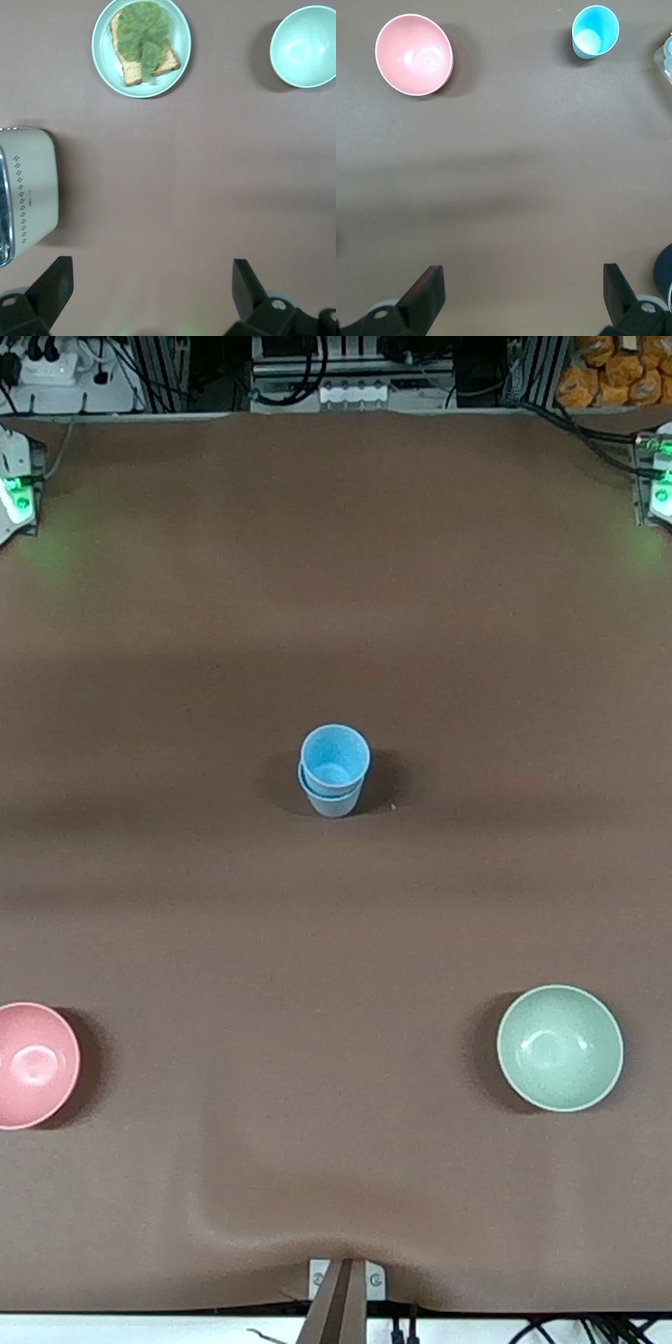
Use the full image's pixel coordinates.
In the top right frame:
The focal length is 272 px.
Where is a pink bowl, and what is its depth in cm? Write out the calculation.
Location: (414, 54)
Endpoints: (380, 72), (447, 38)
Apparent size = sqrt((447 - 380)^2 + (72 - 38)^2) = 75 px
Actual size: about 13.3 cm
Depth = focal length * actual size / apparent size = 272 * 13.3 / 75 = 48.2 cm
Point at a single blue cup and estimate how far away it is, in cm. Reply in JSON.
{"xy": [596, 32], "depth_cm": 50.6}
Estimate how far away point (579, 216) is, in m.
0.575
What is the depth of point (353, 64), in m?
0.520
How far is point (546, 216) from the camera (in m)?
0.574
